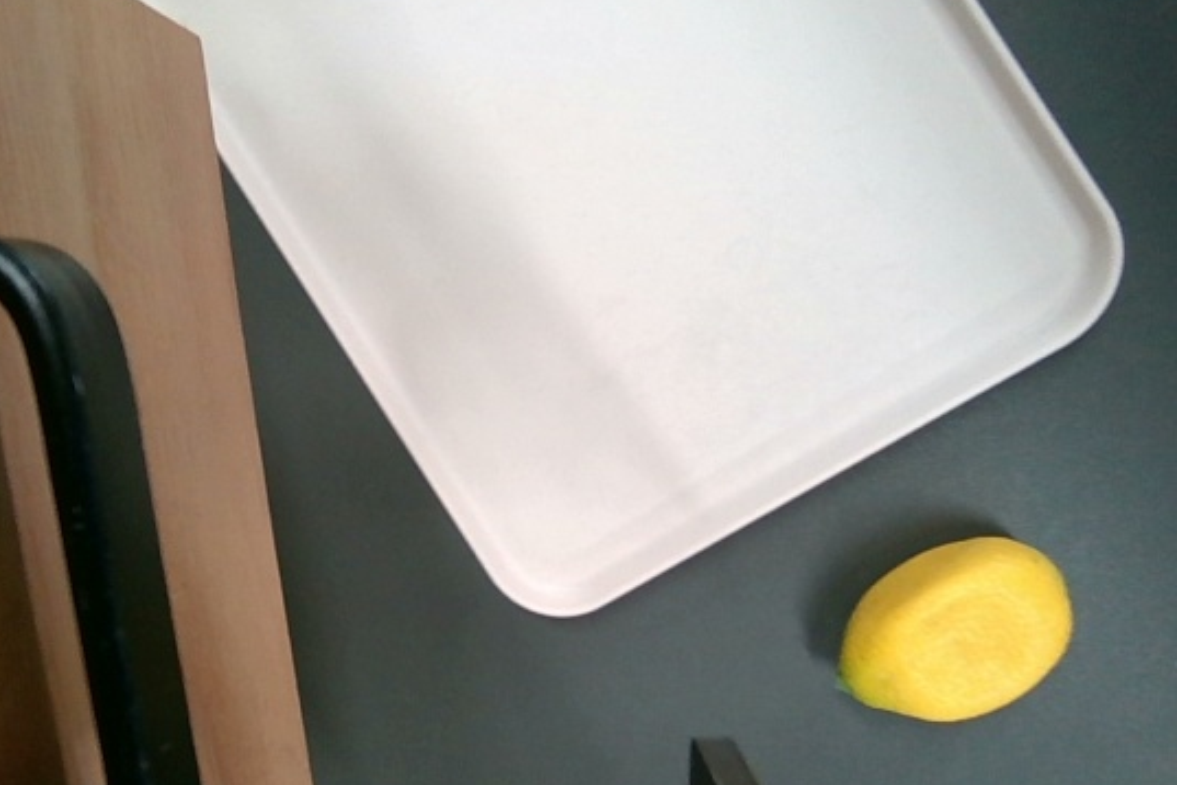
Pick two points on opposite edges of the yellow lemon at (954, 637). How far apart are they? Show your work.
True size ≈ 6.0 cm
Edge pixels: (927, 553), (980, 713)
Size in pixels = √((980 - 927)² + (713 - 553)²) = 169 px
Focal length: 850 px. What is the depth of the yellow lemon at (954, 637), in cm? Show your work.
Depth = focal length × true size / size in pixels = 850 × 6.0 / 169 = 30.2 cm
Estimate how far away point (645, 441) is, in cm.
35.3
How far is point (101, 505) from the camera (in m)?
0.11
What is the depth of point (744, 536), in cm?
35.2
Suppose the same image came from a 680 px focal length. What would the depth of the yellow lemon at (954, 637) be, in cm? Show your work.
Depth = focal length × true size / size in pixels = 680 × 6.0 / 169 = 24.1 cm
